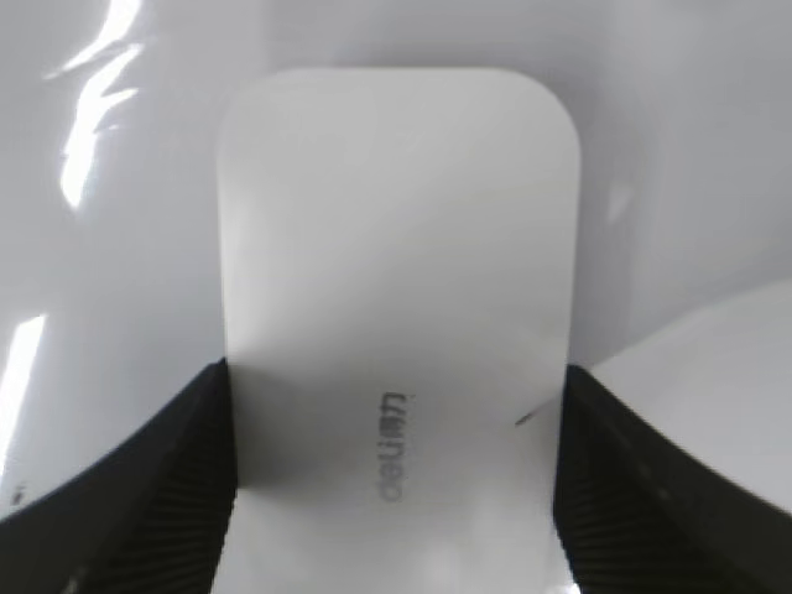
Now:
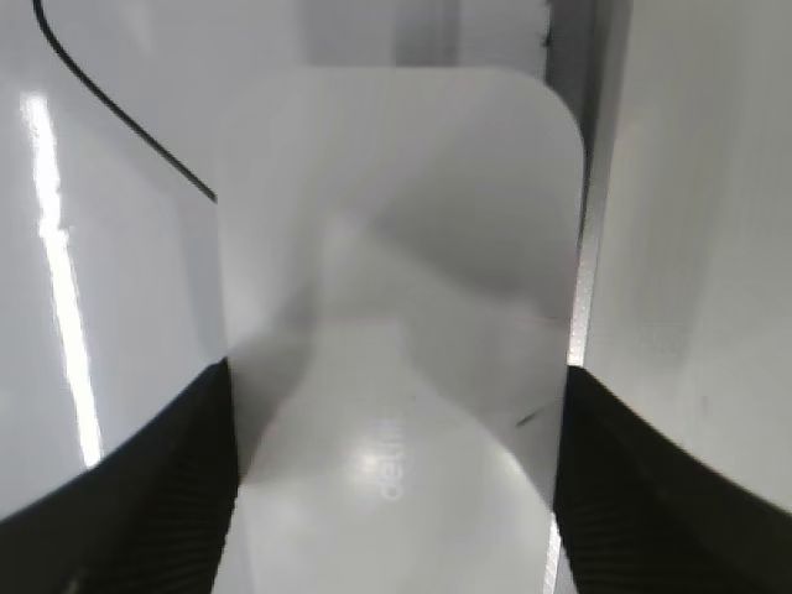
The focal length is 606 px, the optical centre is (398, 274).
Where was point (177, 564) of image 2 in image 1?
on the gripper
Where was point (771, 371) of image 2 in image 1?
out of view
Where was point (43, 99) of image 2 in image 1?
out of view
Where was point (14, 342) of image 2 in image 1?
out of view
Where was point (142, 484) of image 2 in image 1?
on the gripper
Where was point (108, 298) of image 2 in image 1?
out of view
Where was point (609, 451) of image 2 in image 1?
on the gripper
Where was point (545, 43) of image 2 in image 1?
out of view
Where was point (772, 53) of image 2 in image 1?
out of view
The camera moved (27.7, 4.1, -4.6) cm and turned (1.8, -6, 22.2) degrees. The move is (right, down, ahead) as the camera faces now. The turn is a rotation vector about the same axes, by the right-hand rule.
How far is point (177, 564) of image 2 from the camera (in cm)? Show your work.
In image 1: it moves with the camera, so can't triangulate
Depth by eye ≈ 8.3 cm
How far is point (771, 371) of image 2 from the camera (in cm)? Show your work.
In image 1: out of view, so can't triangulate
Depth by eye ≈ 17.4 cm
